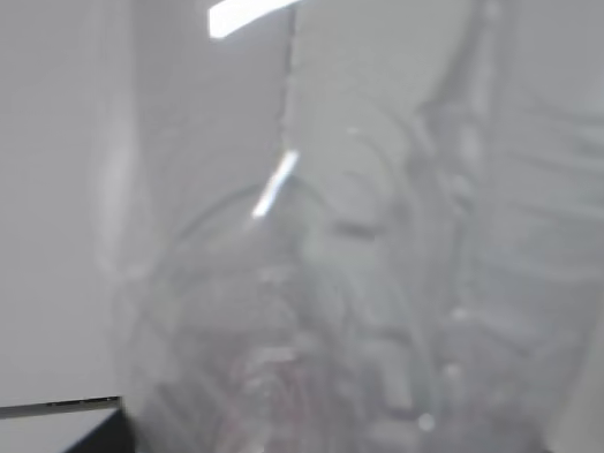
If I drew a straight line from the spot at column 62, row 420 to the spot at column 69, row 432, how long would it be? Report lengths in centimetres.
That's roughly 0.8 centimetres.
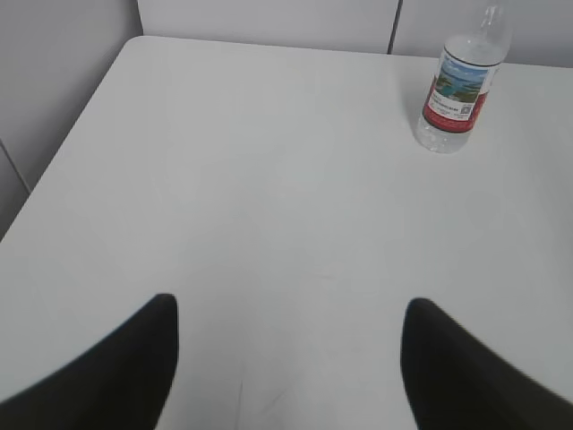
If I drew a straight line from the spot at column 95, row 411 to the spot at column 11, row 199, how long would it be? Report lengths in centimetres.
That's roughly 51.4 centimetres.
